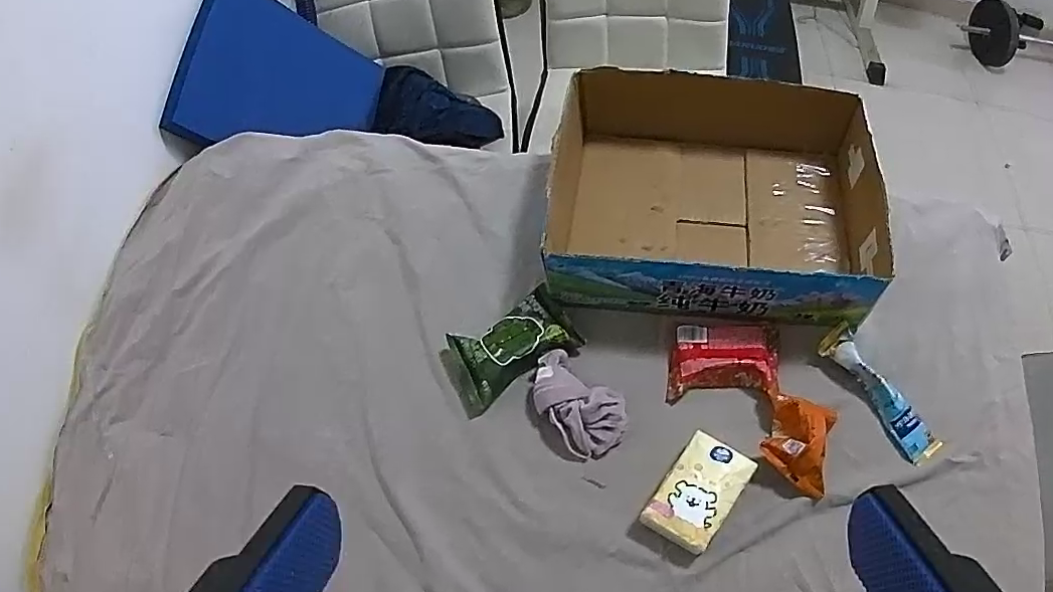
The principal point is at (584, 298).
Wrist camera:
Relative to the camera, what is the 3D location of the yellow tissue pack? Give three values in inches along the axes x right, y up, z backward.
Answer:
(3.4, -6.2, -19.8)
